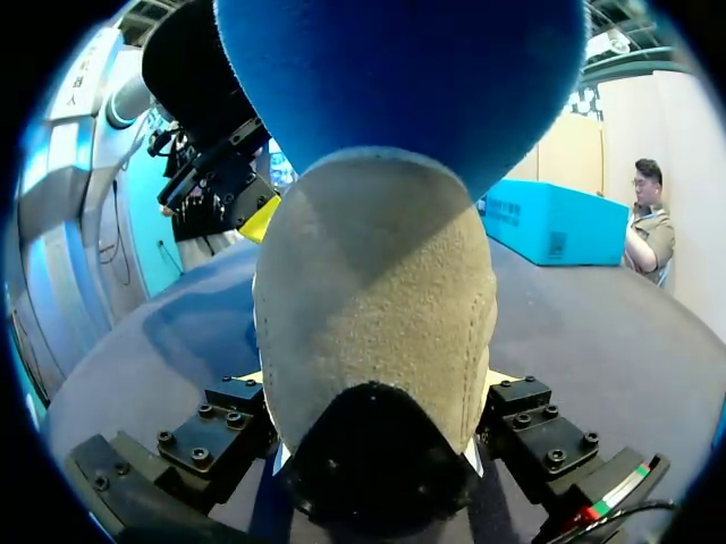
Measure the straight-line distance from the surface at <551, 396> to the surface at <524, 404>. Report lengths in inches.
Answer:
I'd say 3.7 inches.
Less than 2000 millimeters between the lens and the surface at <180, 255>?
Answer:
Yes.
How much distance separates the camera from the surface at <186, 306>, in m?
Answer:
That's 0.237 meters.
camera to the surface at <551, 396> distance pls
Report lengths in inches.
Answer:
4.6 inches from the camera.
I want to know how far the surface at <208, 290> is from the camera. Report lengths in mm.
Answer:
282 millimeters.
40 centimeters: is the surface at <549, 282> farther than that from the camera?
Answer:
No.
